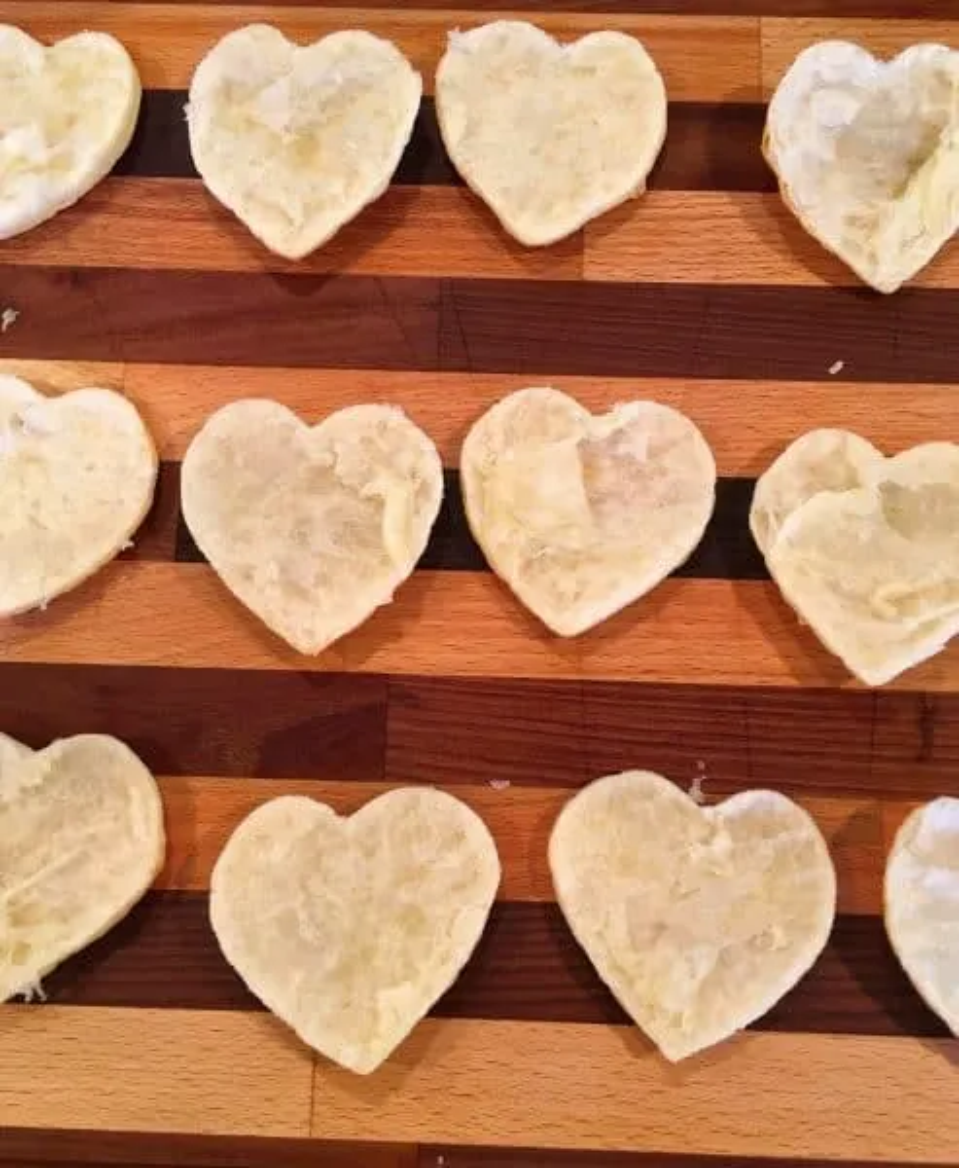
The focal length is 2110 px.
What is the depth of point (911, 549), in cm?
54.0
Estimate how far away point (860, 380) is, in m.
0.563
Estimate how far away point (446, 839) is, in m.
0.523
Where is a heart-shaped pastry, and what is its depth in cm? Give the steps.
Pixel: (691, 902)
Edge pixels: (557, 820), (804, 972)
Apparent size = √((804 − 557)² + (972 − 820)²) = 290 px
Physical size ≈ 7.1 cm
Depth = focal length × physical size / apparent size = 2110 × 7.1 / 290 = 51.7 cm
